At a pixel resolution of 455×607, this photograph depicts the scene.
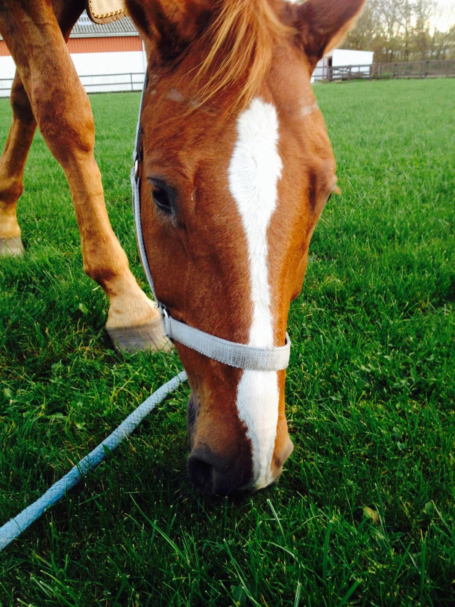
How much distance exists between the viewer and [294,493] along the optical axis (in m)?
1.54

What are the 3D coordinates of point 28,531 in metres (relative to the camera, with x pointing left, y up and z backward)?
(0.63, -0.73, -1.40)

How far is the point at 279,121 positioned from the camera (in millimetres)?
1201

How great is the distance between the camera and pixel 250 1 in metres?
1.27

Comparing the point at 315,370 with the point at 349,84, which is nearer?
the point at 315,370

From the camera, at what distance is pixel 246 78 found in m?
1.21

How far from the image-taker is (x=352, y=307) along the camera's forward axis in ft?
8.66

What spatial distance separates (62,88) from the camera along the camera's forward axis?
2078mm

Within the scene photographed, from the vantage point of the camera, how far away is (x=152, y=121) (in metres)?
1.34

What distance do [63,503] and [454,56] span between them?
51.7 meters

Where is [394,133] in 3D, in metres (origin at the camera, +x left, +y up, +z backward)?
(-3.16, 3.22, -8.35)

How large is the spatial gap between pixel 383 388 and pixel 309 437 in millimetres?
513

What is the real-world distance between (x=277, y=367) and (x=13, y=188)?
114 inches

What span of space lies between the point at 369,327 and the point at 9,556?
1942mm

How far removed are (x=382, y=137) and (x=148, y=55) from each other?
7.51m

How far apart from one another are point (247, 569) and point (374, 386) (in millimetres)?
1093

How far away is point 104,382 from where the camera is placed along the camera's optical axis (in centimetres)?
207

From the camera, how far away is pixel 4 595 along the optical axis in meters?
1.22

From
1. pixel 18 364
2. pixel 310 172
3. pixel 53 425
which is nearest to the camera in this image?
pixel 310 172

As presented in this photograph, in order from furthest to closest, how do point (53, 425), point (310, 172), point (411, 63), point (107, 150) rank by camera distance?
point (411, 63) > point (107, 150) > point (53, 425) > point (310, 172)

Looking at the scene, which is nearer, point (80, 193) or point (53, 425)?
point (53, 425)

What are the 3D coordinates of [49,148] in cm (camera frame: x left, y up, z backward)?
(92, 80, -227)

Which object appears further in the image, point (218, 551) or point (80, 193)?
point (80, 193)
